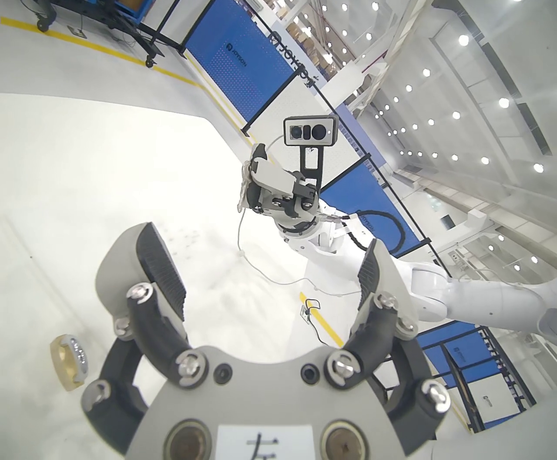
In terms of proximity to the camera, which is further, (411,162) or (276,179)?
(411,162)

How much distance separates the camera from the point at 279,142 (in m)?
3.09

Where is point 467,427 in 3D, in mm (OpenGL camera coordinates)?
(4743, -4766, -4295)

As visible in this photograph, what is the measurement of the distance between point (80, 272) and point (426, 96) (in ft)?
22.14

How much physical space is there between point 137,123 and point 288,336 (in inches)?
21.57

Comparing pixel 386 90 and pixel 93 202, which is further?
pixel 386 90

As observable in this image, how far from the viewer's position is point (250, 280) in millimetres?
440

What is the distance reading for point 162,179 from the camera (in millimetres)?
386

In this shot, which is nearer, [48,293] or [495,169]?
[48,293]

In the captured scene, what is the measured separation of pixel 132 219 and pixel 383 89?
7163mm

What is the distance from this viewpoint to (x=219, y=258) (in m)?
0.40

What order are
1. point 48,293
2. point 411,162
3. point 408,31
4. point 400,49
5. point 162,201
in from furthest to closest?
point 411,162 > point 400,49 > point 408,31 > point 162,201 > point 48,293

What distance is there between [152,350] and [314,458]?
53mm

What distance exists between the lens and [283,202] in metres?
0.23

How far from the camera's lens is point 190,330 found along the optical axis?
28.3 centimetres

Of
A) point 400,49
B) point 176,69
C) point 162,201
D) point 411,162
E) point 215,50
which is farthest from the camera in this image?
point 411,162

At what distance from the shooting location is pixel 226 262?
409 mm

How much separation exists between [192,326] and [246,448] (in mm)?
278

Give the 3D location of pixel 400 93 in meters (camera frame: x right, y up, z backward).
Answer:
(3.466, 3.646, -5.299)

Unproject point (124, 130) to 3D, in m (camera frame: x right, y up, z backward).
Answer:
(-0.272, 0.185, -0.373)

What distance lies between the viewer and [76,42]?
4.607ft

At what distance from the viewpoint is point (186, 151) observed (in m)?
0.49

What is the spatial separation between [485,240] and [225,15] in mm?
5974
